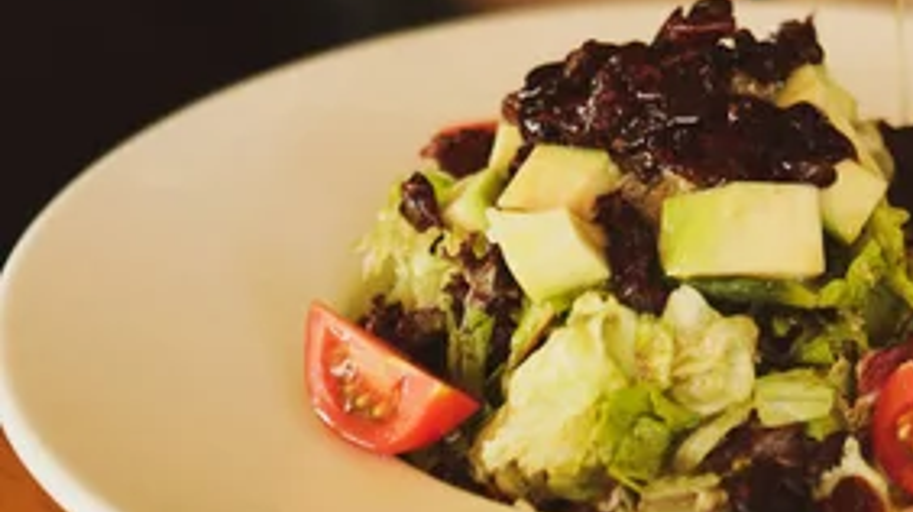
The camera sees the salad at x=723, y=299 at a depth of 73.9 cm.
At full length, the avocado cube at x=743, y=231 measures close to 3.0 cm.
As the crow flies, the salad at x=723, y=299 to the avocado cube at x=743, y=231 is 1.6 cm.
